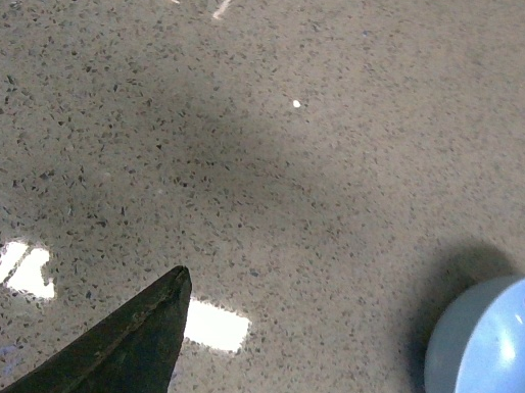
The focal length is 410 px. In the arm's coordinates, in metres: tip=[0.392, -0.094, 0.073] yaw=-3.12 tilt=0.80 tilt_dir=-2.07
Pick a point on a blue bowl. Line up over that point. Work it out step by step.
Blue bowl: at (492, 377)
Where the gripper would land: (221, 274)
Offset right in the image ≈ 0.203 m
Offset up in the image ≈ -0.072 m
Image right, in the arm's axes = (cos(yaw), sin(yaw)) = (cos(-3.12), sin(-3.12)) = (-1.000, -0.022)
Image up, in the arm's axes = (-sin(yaw), cos(yaw)) = (0.022, -1.000)
Move = offset right * image right + offset up * image up = 0.203 * (-1.000, -0.022) + (-0.072) * (0.022, -1.000) = (-0.205, 0.068) m
Target = tip + move = (0.392, -0.094) + (-0.205, 0.068) = (0.187, -0.026) m
Length of the move = sqrt((-0.205)^2 + 0.068^2) = 0.216 m
Lined up to begin with (within 0.02 m)? 0.216 >= 0.02, so no
